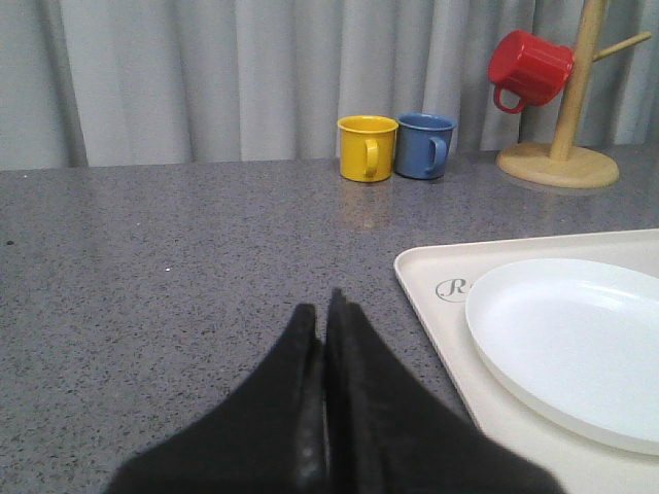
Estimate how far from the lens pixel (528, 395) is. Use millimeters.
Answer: 291 mm.
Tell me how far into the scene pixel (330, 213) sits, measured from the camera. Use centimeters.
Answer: 55.2 cm.
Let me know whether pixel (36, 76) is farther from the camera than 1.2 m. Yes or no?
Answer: No.
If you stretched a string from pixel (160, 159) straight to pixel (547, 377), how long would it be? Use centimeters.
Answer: 54.8 cm.
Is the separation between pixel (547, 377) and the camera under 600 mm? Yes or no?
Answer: Yes.
